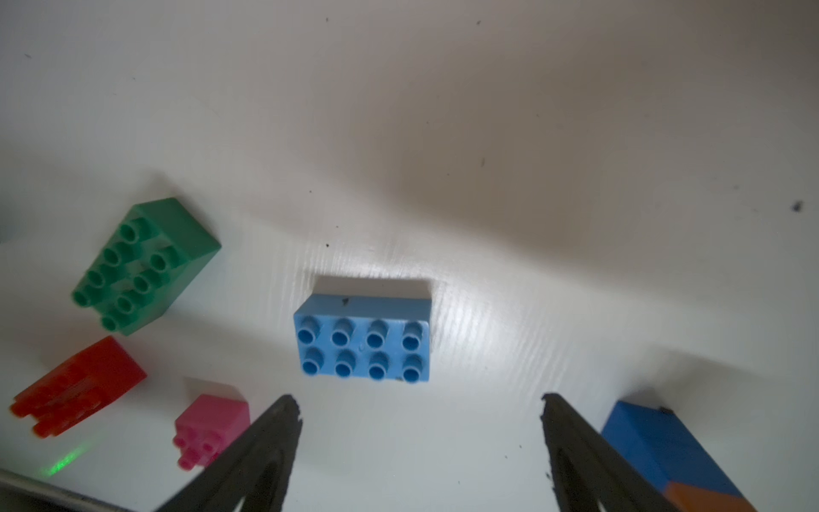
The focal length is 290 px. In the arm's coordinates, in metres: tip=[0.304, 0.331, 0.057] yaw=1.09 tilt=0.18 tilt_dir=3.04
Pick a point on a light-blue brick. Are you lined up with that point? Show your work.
Light-blue brick: at (363, 344)
Spot straight below the gripper: (420, 347)
Offset right in the picture ≈ -0.027 m
Offset up in the picture ≈ 0.000 m
Picture right, in the arm's axes = (cos(yaw), sin(yaw)) = (cos(1.09), sin(1.09)) = (0.462, 0.887)
Picture up, in the arm's axes = (-sin(yaw), cos(yaw)) = (-0.887, 0.462)
Move = offset right × picture right + offset up × picture up = -0.027 × (0.462, 0.887) + 0.000 × (-0.887, 0.462) = (-0.012, -0.024) m
Goal = tip + move = (0.304, 0.331) + (-0.012, -0.024) = (0.292, 0.307) m
Distance to move = √((-0.012)² + (-0.024)²) = 0.027 m
Lined up (within 0.02 m)? 0.027 ≥ 0.02, so no
